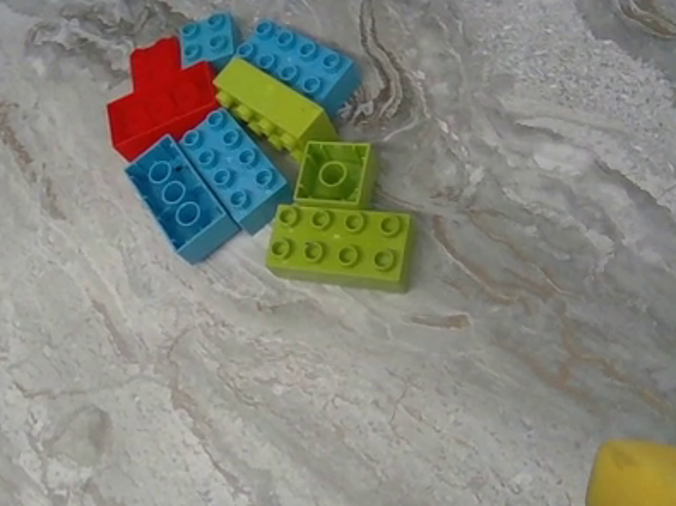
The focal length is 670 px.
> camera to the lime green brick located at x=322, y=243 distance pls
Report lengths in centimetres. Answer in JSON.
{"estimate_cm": 30.5}
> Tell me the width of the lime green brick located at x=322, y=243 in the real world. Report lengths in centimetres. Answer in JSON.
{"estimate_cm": 3.3}
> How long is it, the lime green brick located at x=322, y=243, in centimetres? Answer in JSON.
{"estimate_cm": 6.4}
